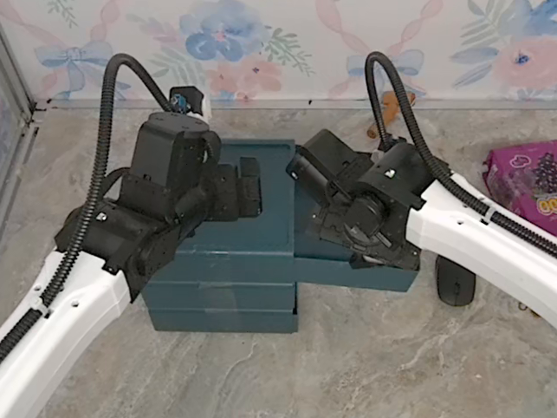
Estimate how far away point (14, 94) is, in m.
1.22
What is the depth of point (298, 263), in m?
0.79
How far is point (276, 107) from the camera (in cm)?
123.5
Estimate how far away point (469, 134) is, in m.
1.20
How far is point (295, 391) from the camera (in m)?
0.89
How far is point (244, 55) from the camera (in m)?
1.19
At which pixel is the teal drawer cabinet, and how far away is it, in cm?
(231, 277), 81.9 cm
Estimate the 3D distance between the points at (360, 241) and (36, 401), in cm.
33.2
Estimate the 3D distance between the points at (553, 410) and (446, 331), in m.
0.17
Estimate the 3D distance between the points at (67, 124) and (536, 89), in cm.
90.1
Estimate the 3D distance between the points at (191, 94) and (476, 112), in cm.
71.1
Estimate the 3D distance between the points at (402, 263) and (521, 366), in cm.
29.2
